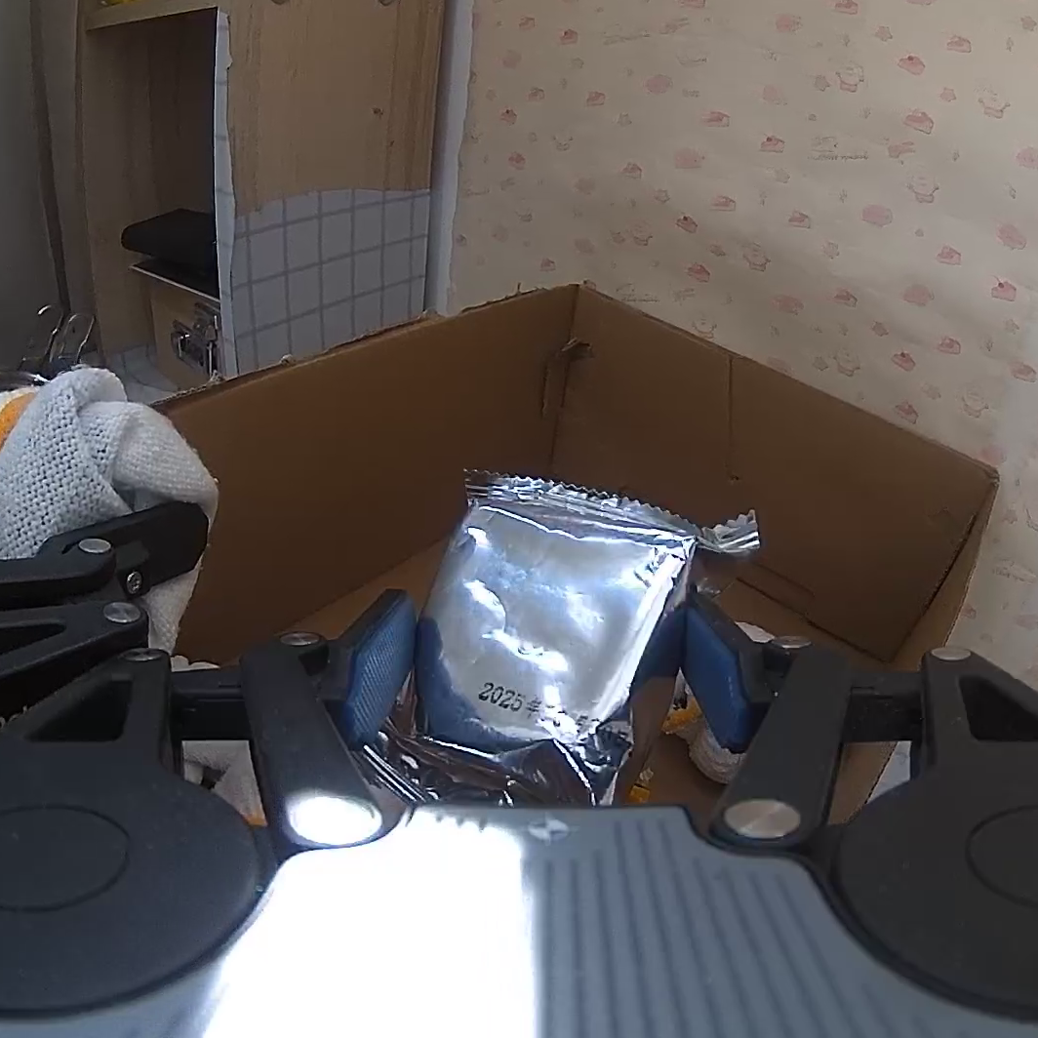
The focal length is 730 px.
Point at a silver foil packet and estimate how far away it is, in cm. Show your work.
Position in the image: (551, 626)
Edge pixels: (428, 601), (672, 690)
Size in pixels = sqrt((672 - 428)^2 + (690 - 601)^2) = 260 px
Actual size ≈ 4.8 cm
Depth = focal length * actual size / size in pixels = 730 * 4.8 / 260 = 13.5 cm
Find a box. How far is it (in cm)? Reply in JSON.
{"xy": [340, 455], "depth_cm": 27.9}
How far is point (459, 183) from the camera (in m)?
0.374
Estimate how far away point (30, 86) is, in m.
0.313
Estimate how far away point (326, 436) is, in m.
0.270
